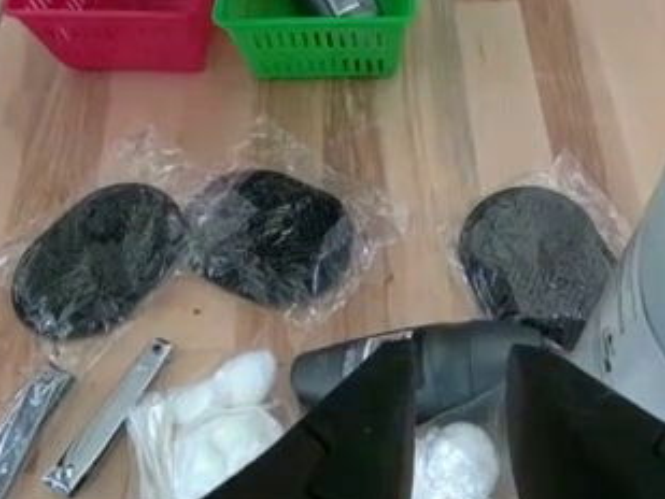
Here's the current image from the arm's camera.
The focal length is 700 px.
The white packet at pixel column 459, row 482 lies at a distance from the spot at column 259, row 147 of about 23 centimetres.
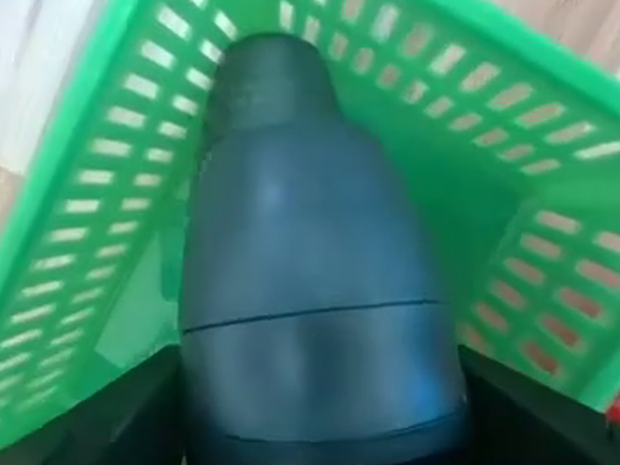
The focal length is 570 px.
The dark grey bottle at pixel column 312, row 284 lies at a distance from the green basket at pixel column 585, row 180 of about 8 centimetres.
